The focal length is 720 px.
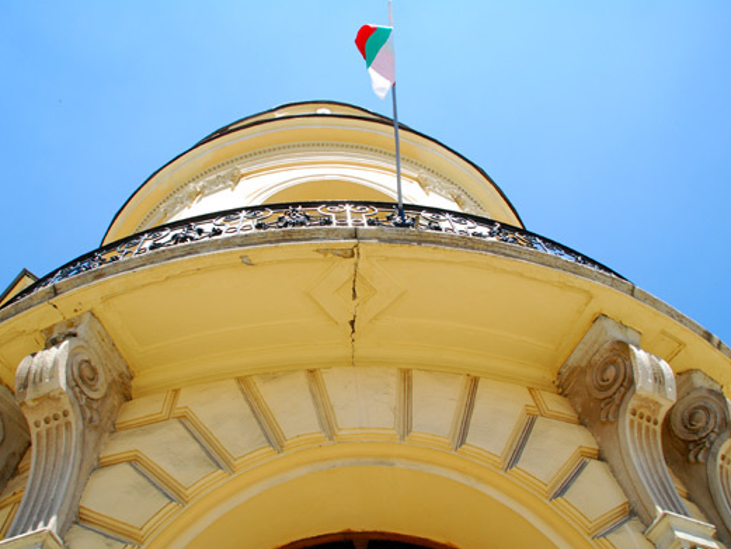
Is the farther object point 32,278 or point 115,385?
point 32,278

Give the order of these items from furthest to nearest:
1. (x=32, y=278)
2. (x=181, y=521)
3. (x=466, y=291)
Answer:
(x=32, y=278)
(x=466, y=291)
(x=181, y=521)

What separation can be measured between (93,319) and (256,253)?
4.70 feet

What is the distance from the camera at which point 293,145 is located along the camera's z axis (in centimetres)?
1193

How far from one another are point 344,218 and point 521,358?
2.17 meters

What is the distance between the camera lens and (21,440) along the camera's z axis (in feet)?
19.3

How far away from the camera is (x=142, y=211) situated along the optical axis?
12.1 m

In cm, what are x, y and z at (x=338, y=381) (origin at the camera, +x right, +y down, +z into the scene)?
(-23, 92, 623)

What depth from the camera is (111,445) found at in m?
5.68

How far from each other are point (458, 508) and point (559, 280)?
2028mm

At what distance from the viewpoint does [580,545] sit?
202 inches

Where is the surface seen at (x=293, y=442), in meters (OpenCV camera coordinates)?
(-0.56, 1.32, 5.66)

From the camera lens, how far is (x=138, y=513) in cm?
509

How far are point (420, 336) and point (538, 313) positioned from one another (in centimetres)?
104

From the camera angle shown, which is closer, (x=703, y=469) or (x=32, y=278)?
(x=703, y=469)

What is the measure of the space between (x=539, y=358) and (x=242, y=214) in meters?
3.05

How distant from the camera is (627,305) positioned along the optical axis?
6077mm

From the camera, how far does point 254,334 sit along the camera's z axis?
6.34 metres

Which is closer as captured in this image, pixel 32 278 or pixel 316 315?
pixel 316 315

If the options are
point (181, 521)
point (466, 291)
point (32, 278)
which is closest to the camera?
point (181, 521)

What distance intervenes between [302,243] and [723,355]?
12.1 feet

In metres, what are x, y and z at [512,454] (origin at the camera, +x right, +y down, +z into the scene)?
(1.16, 1.41, 5.69)

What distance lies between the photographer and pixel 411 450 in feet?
18.7
